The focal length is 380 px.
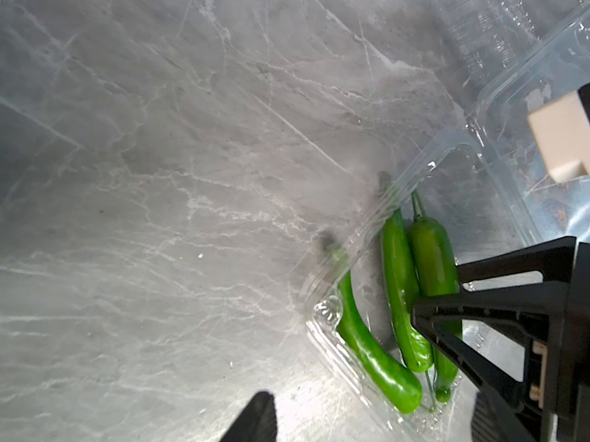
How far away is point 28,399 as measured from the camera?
17.5 cm

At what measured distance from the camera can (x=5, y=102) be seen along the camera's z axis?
17.2cm

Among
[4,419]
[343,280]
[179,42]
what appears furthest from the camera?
[343,280]

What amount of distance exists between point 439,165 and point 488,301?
0.116 m

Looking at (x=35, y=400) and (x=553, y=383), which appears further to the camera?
(x=35, y=400)

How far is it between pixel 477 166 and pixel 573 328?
16.4 centimetres

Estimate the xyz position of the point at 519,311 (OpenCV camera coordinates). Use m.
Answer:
(0.097, 0.037, 0.150)

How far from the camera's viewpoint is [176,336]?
193 millimetres

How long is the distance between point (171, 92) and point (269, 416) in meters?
0.148

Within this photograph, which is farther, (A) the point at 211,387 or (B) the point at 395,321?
(B) the point at 395,321

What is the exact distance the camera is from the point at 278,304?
210 mm

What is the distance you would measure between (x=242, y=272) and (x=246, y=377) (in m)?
0.049

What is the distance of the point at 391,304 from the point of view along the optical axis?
0.734 feet

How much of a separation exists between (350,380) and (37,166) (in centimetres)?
17.7

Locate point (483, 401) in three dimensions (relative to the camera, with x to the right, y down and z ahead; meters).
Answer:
(0.044, 0.040, 0.084)

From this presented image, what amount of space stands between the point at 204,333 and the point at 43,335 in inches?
2.31

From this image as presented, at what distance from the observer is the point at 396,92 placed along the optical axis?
0.786 ft

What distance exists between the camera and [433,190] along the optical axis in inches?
9.86

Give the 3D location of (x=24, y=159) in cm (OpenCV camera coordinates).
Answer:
(-10.1, -2.3, 17.4)

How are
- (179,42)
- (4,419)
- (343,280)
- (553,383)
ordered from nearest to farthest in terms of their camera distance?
(553,383) → (4,419) → (179,42) → (343,280)

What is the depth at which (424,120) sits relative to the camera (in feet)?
0.814

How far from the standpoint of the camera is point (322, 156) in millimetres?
220

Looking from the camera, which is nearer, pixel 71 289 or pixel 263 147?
pixel 71 289
